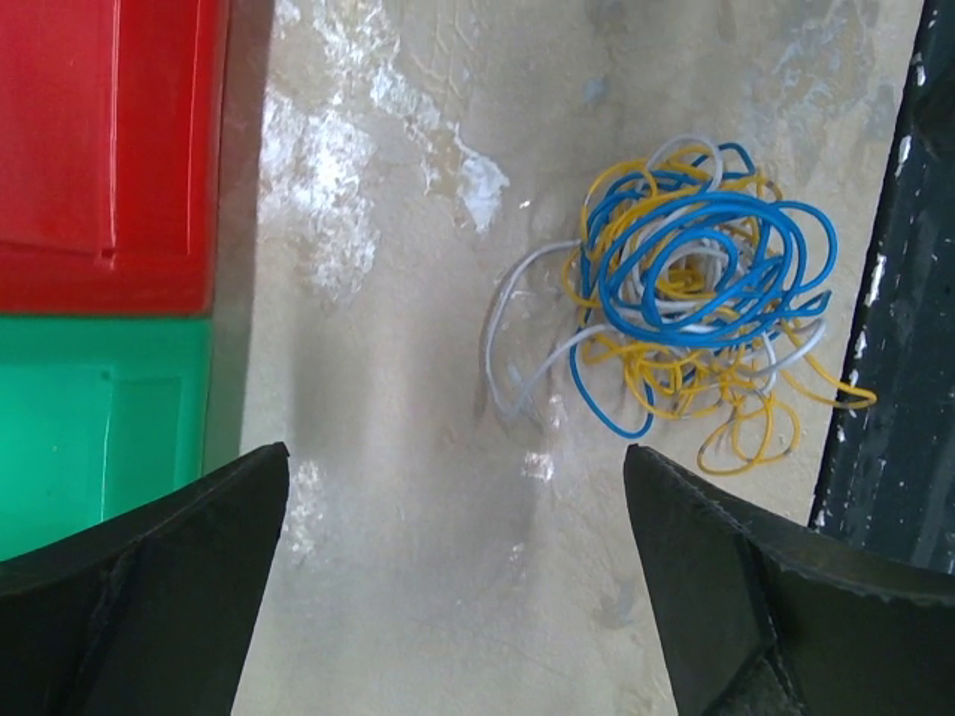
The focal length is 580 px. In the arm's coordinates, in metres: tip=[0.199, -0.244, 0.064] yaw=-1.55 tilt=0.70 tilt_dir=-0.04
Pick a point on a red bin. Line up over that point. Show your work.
Red bin: at (111, 82)
Where the gripper would land: (453, 412)
Offset right in the image ≈ -0.079 m
Offset up in the image ≈ 0.090 m
Image right, in the arm's axes = (cos(yaw), sin(yaw)) = (cos(-1.55), sin(-1.55)) = (0.021, -1.000)
Image up, in the arm's axes = (-sin(yaw), cos(yaw)) = (1.000, 0.021)
Move = offset right × image right + offset up × image up = -0.079 × (0.021, -1.000) + 0.090 × (1.000, 0.021) = (0.088, 0.081) m
Target = tip + move = (0.199, -0.244) + (0.088, 0.081) = (0.287, -0.163) m
Length of the move = √(0.088² + 0.081²) = 0.120 m
Lined up already (within 0.02 m)? 0.120 ≥ 0.02, so no
